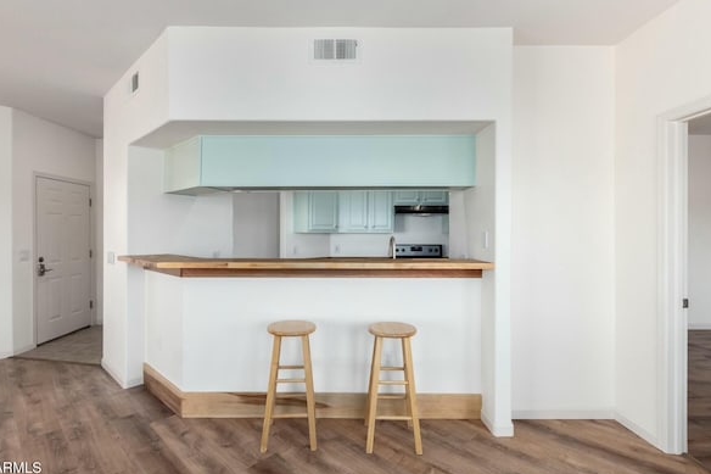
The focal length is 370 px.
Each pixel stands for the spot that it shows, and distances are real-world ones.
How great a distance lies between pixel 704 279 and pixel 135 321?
6.45m

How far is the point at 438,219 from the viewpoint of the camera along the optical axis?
197 inches

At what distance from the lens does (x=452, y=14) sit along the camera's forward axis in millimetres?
2229

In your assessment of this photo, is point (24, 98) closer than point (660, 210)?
No

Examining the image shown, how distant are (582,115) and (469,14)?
111cm

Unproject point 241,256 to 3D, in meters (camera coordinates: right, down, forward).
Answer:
(-1.50, 0.25, 4.82)

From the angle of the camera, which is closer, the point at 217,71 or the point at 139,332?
the point at 217,71

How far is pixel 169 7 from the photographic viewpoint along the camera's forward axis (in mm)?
2116

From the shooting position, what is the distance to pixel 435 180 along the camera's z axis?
264 cm

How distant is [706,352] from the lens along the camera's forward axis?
3.98 meters

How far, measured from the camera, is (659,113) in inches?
90.9

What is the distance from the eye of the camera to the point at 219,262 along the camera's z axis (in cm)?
242

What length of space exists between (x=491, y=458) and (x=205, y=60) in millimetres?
2970

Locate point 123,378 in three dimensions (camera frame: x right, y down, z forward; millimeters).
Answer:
(-1923, 1167, 3029)

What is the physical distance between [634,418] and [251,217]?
4.41m

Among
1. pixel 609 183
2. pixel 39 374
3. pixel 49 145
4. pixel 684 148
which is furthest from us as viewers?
pixel 49 145

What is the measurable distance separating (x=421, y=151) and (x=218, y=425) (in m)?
2.32

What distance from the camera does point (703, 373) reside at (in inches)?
137

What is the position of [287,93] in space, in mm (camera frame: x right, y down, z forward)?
(-434, -918, 2336)

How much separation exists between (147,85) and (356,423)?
9.09 ft

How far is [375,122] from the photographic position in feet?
7.84

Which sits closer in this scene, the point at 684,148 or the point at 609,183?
the point at 684,148

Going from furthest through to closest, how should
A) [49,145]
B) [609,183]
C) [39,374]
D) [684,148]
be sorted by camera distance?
[49,145] → [39,374] → [609,183] → [684,148]
